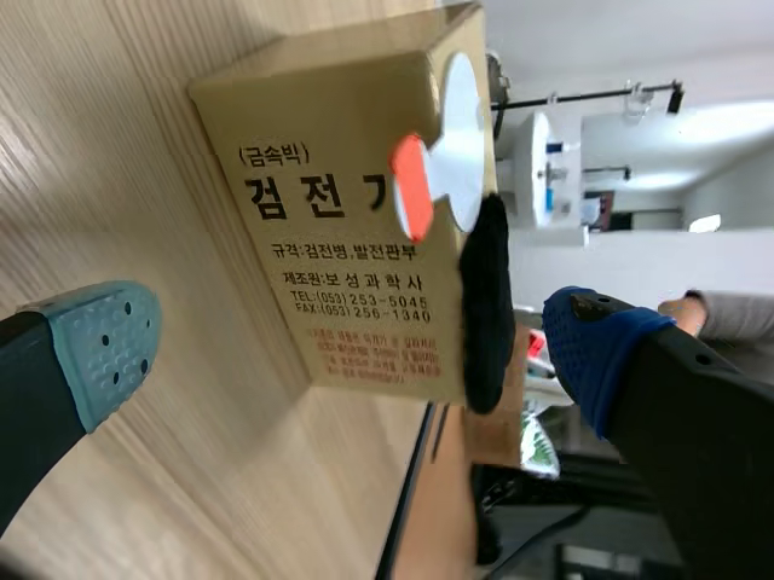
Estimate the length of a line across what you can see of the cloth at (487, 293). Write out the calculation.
True size ~ 10.6 cm
Edges: (483, 199), (492, 411)
Apparent size = sqrt((492 - 483)**2 + (411 - 199)**2) = 212 px
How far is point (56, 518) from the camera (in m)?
0.148
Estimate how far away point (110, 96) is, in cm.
16.2
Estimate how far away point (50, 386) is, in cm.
8.8
